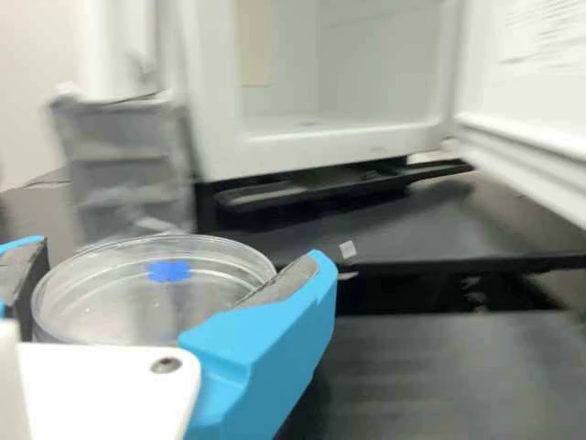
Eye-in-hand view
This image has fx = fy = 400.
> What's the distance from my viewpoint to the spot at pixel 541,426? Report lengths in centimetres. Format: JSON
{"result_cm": 14.7}
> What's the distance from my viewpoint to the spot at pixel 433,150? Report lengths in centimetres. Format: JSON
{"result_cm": 49.9}
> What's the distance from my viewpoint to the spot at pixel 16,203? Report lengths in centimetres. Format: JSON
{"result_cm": 45.3}
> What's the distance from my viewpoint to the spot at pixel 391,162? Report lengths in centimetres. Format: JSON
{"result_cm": 48.4}
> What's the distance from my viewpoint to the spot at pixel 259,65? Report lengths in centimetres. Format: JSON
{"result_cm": 64.6}
